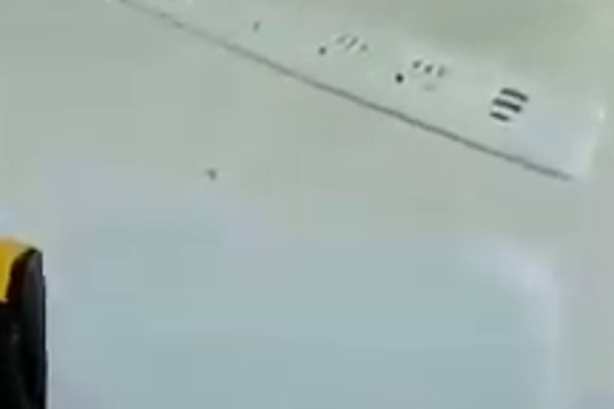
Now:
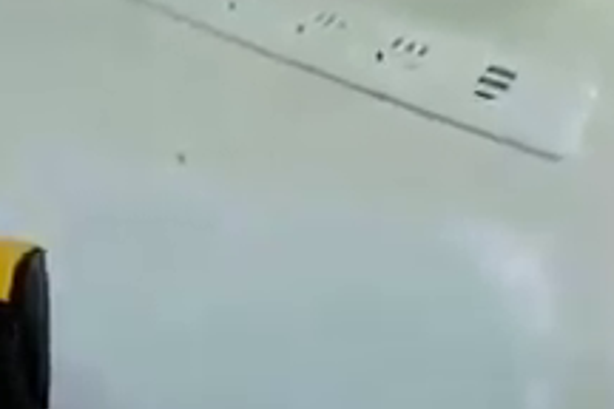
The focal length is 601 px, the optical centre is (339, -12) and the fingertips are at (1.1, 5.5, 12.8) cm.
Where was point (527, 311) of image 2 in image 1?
[536, 322]
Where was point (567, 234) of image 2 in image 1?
[576, 248]
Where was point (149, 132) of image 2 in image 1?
[167, 148]
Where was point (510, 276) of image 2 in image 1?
[520, 290]
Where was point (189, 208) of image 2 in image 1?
[203, 222]
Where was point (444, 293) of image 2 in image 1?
[462, 302]
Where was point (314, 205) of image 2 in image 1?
[339, 219]
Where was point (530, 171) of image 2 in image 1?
[541, 190]
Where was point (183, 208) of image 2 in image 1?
[198, 222]
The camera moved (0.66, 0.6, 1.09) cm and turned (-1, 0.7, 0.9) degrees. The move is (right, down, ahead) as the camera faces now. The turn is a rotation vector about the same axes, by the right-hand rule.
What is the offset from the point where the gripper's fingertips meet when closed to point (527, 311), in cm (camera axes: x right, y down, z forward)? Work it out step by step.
Match in image 1: (536, 322)
Lens distortion: too large to triangulate
Depth by eye ≈ 14.0 cm
Right of the camera ≈ 5.1 cm
Down from the camera ≈ 8.7 cm
Offset = (right, down, depth) - fingertips = (5.1, 8.7, 14.0) - (1.1, 5.5, 12.8) = (4.0, 3.2, 1.2) cm
Between the fingers? no
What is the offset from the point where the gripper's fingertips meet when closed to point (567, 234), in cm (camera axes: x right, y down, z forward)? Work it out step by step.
Match in image 1: (576, 248)
Lens distortion: too large to triangulate
Depth by eye ≈ 16.5 cm
Right of the camera ≈ 7.0 cm
Down from the camera ≈ 7.6 cm
Offset = (right, down, depth) - fingertips = (7.0, 7.6, 16.5) - (1.1, 5.5, 12.8) = (5.9, 2.1, 3.7) cm
Between the fingers? no
